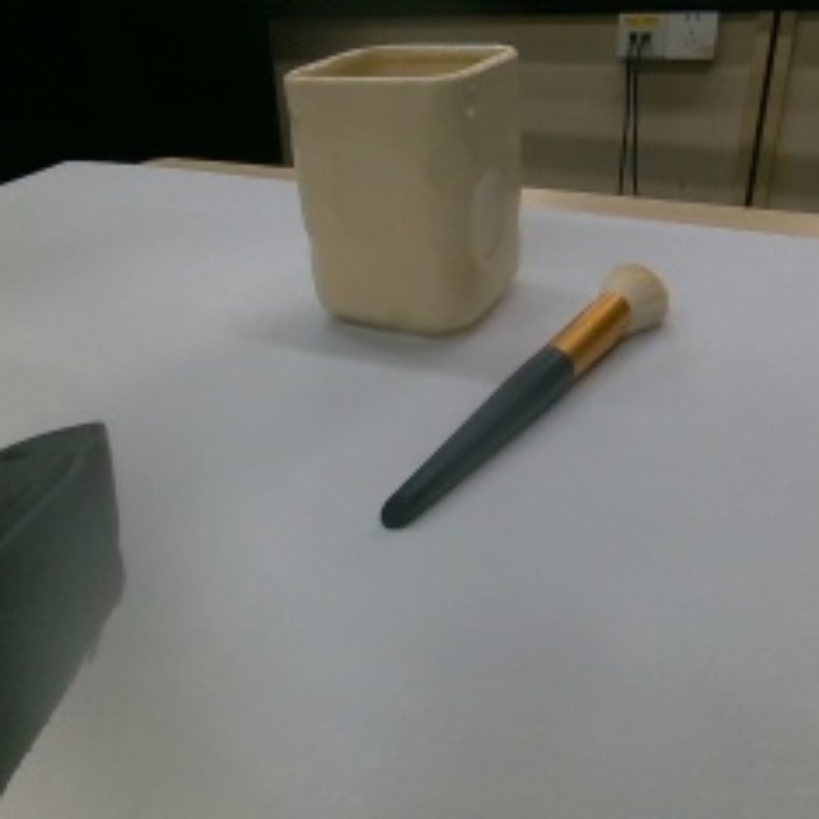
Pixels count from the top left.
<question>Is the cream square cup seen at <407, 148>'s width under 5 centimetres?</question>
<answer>No.</answer>
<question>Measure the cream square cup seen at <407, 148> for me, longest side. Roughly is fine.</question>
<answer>The estimate for the length of the cream square cup seen at <407, 148> is 13 centimetres.</answer>
